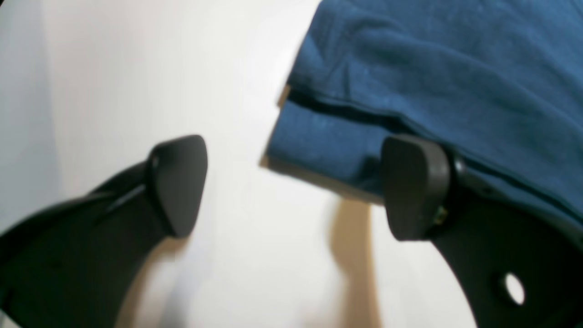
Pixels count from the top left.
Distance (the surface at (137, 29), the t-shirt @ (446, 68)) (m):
0.179
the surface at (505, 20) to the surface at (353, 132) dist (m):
0.133
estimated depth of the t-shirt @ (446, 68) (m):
0.147
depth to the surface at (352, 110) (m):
0.140
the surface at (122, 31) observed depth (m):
0.136
